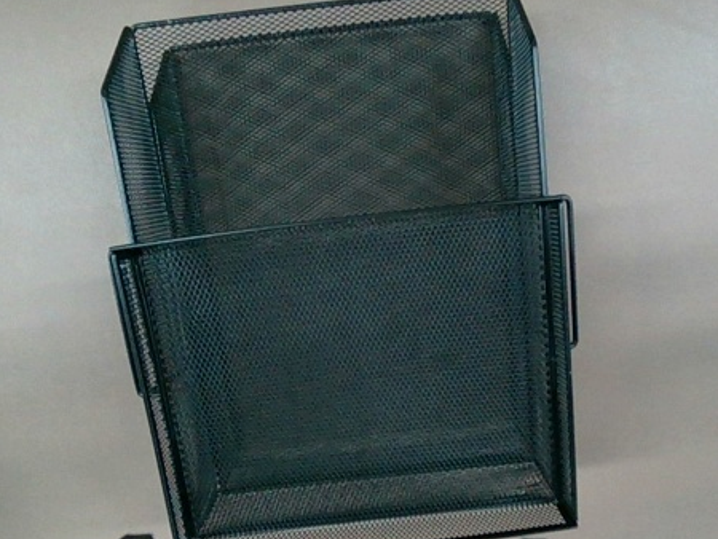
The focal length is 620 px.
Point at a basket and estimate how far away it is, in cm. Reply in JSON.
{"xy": [353, 378], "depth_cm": 49.2}
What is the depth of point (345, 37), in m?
0.448
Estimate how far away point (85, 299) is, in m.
0.490
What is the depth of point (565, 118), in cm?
46.4
